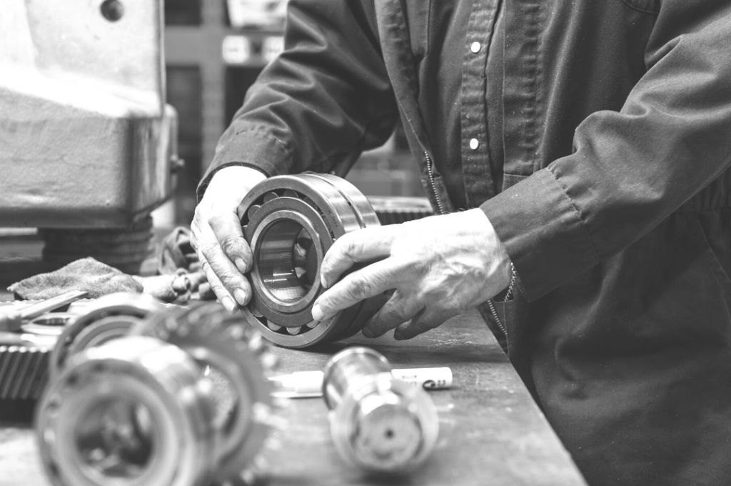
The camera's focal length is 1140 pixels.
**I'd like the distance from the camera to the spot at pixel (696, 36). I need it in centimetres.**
98.2 centimetres

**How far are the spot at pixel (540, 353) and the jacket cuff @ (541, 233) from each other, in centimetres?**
19.5 centimetres

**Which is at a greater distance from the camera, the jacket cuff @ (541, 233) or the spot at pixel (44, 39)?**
the spot at pixel (44, 39)

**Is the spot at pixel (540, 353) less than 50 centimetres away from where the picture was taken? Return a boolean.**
false

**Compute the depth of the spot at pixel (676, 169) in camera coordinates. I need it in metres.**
0.959 metres

